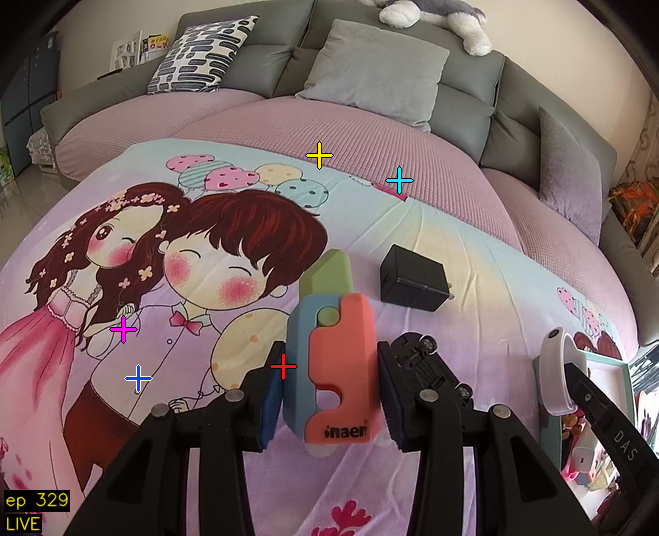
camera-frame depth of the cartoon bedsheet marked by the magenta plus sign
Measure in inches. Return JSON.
{"value_in": 5.4}
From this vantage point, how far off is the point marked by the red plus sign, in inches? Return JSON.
{"value_in": 4.2}
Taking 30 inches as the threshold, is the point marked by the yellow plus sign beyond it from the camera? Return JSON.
{"value": false}
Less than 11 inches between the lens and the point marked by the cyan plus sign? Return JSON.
{"value": false}
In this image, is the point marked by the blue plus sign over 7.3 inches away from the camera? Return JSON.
{"value": false}
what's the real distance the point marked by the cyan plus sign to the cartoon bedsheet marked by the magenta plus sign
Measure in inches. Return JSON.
{"value_in": 15.4}
